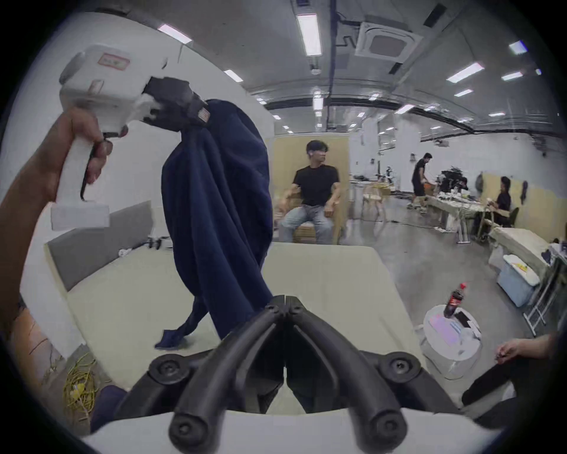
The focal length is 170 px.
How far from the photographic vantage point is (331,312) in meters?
0.57

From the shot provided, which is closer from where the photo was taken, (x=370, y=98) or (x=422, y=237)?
(x=422, y=237)

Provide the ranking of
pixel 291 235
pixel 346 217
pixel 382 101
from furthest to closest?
1. pixel 382 101
2. pixel 346 217
3. pixel 291 235

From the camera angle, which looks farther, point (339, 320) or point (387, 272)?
point (387, 272)

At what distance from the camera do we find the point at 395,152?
19.016 feet

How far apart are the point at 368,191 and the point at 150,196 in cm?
359.4

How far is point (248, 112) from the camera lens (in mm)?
3546

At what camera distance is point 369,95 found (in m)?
4.64

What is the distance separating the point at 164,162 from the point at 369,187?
3.48 meters

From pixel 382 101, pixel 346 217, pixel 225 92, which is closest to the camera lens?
pixel 346 217

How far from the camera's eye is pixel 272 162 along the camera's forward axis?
203.1 centimetres

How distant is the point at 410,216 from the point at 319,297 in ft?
12.52

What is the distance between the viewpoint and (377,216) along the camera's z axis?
10.818 feet

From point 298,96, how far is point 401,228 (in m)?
5.87

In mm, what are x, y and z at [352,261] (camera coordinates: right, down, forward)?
(399, 197, 908)

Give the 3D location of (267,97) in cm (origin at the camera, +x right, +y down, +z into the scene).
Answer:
(-62.5, -517.0, 537.8)

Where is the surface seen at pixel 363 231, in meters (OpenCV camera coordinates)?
(1.331, 0.066, 2.590)

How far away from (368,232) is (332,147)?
1526 millimetres

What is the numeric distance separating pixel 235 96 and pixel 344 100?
4394mm

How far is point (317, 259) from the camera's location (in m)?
0.95

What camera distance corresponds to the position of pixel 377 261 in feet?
2.88

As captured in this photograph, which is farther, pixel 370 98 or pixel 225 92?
pixel 370 98

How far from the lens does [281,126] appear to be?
6155 millimetres
